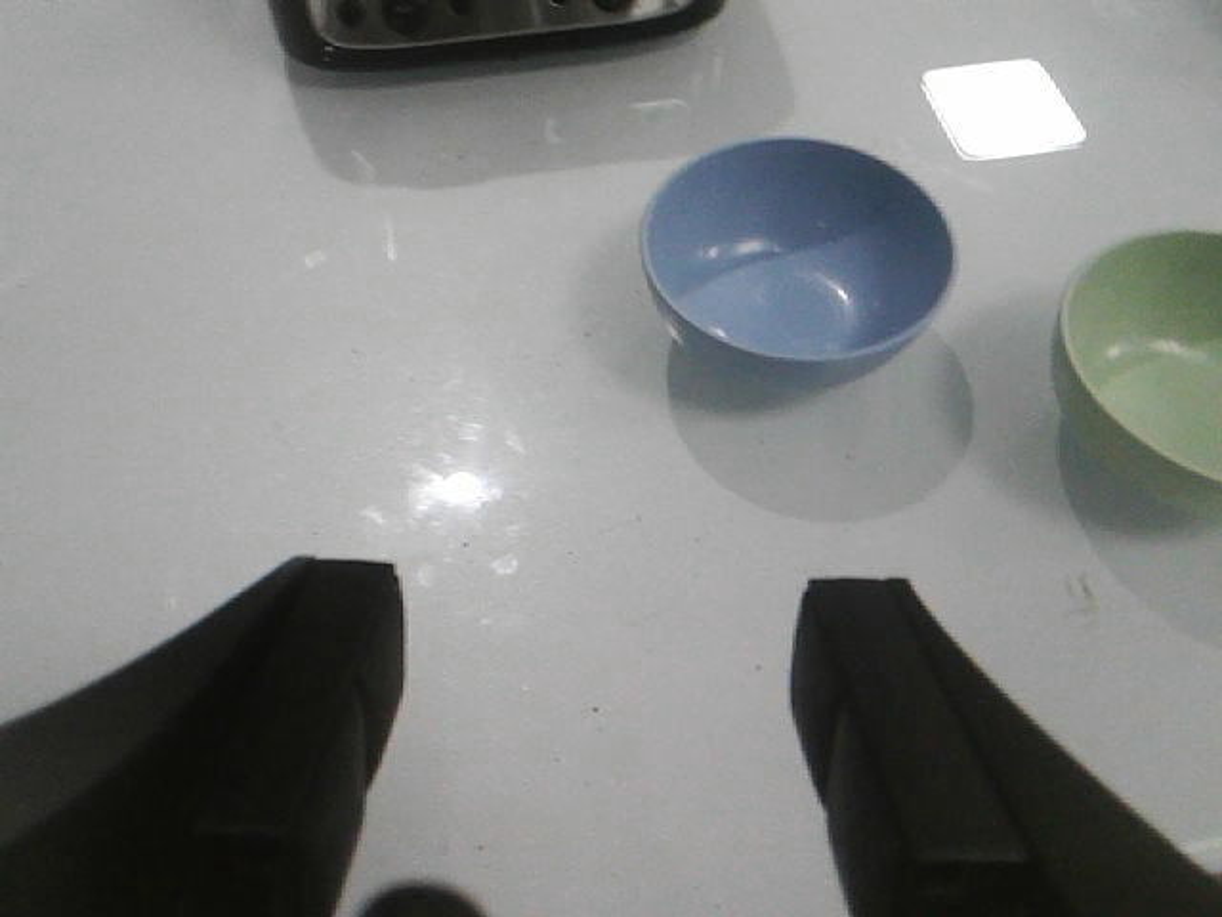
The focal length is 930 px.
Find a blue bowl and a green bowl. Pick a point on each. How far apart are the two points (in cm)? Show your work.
Blue bowl: at (800, 251), depth: about 46.1 cm
Green bowl: at (1150, 373), depth: about 42.1 cm
Offset in the image plane: about 16.0 cm
Depth offset = 46.1 - 42.1 = 4.0 cm
Straight-line distance = sqrt(offset in the image plane^2 + depth offset^2) = sqrt(16.0^2 + 4.0^2) = 16.5 cm
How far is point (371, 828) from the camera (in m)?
0.324
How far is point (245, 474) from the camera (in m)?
0.404
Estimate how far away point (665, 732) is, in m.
0.341
